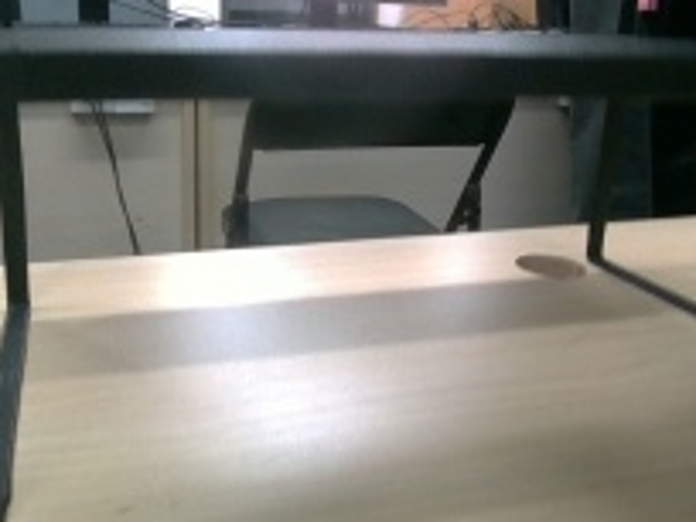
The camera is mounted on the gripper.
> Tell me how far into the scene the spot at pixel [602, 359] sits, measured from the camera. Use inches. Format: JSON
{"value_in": 16.0}
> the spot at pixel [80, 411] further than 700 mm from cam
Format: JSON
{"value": false}
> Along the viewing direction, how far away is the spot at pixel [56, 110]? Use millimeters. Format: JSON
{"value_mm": 1392}
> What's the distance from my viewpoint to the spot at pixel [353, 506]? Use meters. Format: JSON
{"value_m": 0.276}
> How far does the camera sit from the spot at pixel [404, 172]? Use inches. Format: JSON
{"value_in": 62.5}
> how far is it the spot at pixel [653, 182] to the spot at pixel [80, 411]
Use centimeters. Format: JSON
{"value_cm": 136.8}
